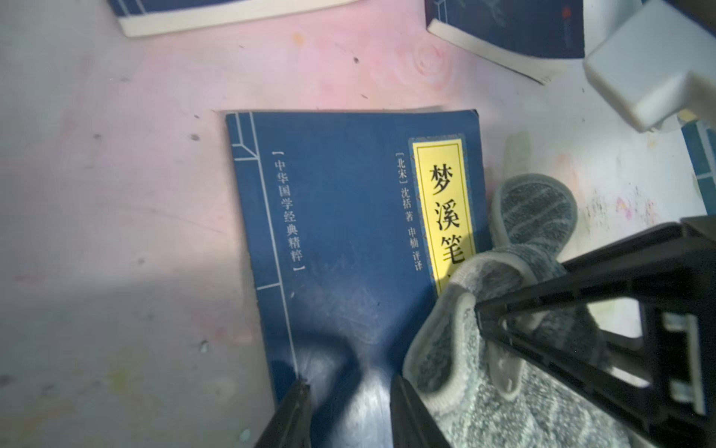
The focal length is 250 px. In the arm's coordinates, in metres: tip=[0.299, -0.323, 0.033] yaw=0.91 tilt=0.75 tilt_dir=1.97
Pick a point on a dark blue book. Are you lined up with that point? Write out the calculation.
Dark blue book: at (145, 17)
Where the gripper would land if lowered straight down: (338, 372)
Gap right in the image: about -0.078 m
Gap up in the image: about 0.126 m
Image right, in the arm's axes = (cos(yaw), sin(yaw)) = (cos(0.91), sin(0.91)) = (0.614, 0.790)
Image up, in the arm's axes = (-sin(yaw), cos(yaw)) = (-0.790, 0.614)
Move = gap right * image right + gap up * image up = -0.078 * (0.614, 0.790) + 0.126 * (-0.790, 0.614) = (-0.147, 0.016) m
New position = tip + move = (0.299, -0.323) + (-0.147, 0.016) = (0.152, -0.307) m
Distance to move = sqrt((-0.147)^2 + 0.016^2) = 0.148 m
Lined up (within 0.02 m)? 0.148 >= 0.02, so no
